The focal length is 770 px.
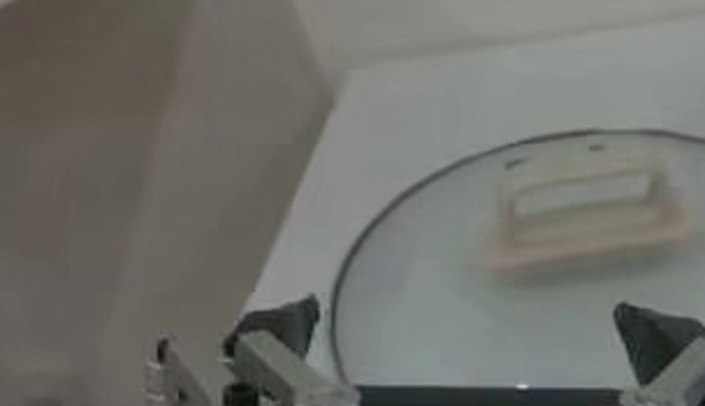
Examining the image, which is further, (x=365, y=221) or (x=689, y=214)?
(x=365, y=221)

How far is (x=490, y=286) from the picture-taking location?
16.11 inches

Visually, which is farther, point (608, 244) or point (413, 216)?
point (413, 216)

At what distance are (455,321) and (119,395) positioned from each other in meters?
0.752

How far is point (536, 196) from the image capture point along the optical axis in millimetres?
376

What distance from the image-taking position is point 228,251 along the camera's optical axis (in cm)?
86.6

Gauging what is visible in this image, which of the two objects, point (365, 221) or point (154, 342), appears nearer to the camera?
point (365, 221)

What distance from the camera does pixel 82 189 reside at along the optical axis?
0.853 metres

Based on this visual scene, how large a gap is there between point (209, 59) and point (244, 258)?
239 mm

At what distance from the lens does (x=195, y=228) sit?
0.857 m

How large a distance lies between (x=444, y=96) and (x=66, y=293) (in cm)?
56.3

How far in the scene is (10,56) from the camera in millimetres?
772

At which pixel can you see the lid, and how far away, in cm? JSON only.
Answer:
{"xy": [611, 256], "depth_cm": 40.2}

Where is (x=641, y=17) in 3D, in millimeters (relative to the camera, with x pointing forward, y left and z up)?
(627, -250, 160)

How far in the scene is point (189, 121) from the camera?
778 mm

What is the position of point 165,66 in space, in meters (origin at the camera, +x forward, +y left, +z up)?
(0.746, 0.177, 0.132)

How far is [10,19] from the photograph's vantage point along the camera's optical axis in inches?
29.44

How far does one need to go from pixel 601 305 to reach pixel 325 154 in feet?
0.843
